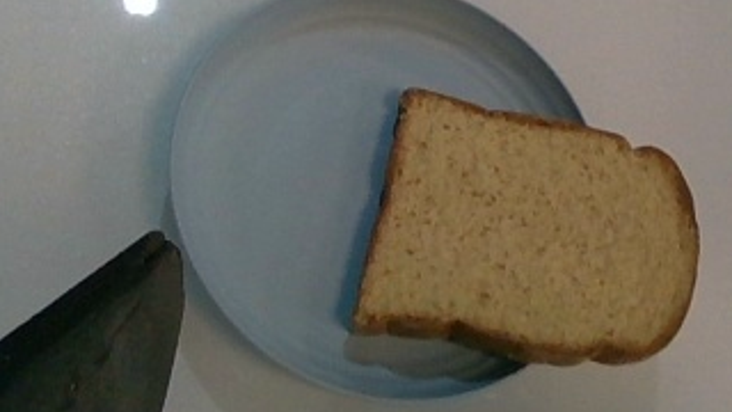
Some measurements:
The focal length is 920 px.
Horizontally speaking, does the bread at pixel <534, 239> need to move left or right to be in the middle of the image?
Left.

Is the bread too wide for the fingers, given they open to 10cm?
Yes.

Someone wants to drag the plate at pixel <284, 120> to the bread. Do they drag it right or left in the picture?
Right.

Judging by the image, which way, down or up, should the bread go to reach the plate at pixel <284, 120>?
Up.

